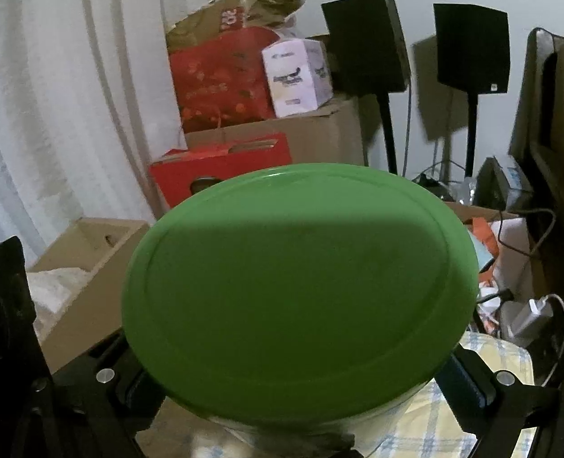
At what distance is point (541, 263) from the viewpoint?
35.4 cm

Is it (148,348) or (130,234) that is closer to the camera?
(148,348)

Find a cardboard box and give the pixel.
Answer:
(87,272)

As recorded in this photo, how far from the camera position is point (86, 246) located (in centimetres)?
38.9

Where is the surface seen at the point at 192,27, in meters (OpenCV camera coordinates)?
(-0.212, -0.454, 0.484)

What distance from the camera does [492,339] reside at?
174 mm

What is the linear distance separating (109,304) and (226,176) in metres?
0.355

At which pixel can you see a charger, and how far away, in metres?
(533,312), 0.271 metres

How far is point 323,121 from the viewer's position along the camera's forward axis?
491 millimetres

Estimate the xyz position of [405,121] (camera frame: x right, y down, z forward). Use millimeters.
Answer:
(381, -342, 768)

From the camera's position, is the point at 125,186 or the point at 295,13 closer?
the point at 125,186

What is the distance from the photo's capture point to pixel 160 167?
583 mm

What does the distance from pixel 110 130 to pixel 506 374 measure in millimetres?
589

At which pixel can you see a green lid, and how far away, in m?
(300, 294), 0.073 m

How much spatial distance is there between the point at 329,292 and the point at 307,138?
0.489 m

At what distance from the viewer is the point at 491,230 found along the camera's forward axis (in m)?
0.445

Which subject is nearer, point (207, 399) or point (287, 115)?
point (207, 399)

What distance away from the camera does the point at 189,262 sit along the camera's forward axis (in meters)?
0.087

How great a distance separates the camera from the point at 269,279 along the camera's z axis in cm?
7.8

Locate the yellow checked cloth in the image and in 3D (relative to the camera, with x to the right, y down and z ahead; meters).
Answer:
(424, 448), at (0.093, 0.150, 0.126)

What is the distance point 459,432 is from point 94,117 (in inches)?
25.63
